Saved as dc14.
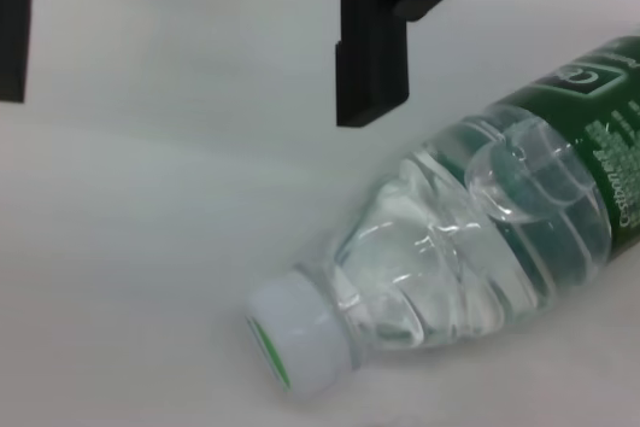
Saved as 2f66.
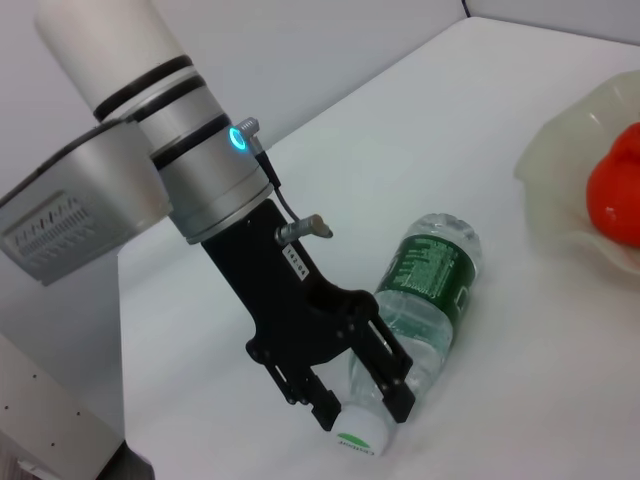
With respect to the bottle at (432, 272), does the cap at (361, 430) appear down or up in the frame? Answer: down
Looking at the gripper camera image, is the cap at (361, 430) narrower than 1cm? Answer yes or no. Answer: no
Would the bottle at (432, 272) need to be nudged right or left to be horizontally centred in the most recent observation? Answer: left
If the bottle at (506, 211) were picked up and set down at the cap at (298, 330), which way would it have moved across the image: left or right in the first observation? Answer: left
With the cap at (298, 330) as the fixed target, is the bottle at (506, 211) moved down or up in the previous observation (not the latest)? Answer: down
